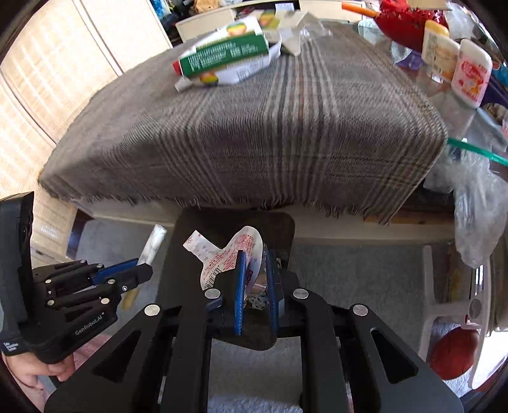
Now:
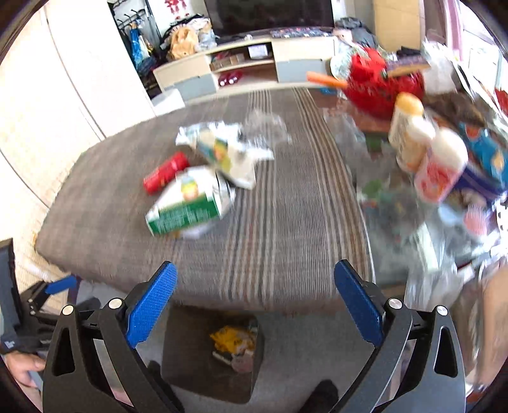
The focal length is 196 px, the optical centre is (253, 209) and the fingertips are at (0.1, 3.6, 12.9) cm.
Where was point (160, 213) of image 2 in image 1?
[198, 49]
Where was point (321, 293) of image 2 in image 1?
[395, 120]
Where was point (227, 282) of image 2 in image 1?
[276, 107]
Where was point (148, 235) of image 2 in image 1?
[172, 96]
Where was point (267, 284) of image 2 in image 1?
[330, 107]
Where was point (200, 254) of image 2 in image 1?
[239, 93]
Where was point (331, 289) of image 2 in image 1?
[405, 120]
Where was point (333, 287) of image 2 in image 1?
[406, 121]
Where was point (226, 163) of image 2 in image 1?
[273, 24]
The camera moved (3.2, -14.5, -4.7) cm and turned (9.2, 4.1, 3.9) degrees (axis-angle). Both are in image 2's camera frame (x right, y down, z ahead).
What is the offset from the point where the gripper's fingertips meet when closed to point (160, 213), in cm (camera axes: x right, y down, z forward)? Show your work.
Same point in image 1: (198, 49)
Lens distortion: too large to triangulate
Depth by eye ≈ 21.9 cm
Right of the camera ≈ -11.4 cm
Down from the camera ≈ 0.5 cm
Offset = (right, down, depth) − fingertips = (-11.4, 0.5, 21.9) − (0.1, 3.6, 12.9) = (-11.5, -3.1, 9.0) cm
Is that point where the fingertips would close? no
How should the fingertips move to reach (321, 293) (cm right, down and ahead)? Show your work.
Same point in image 1: (395, 120)
Lens distortion: too large to triangulate
Depth by eye ≈ 18.5 cm
Right of the camera ≈ 7.1 cm
Down from the camera ≈ 8.9 cm
Offset = (right, down, depth) − fingertips = (7.1, 8.9, 18.5) − (0.1, 3.6, 12.9) = (7.0, 5.3, 5.6) cm
Is that point where the fingertips would close? no
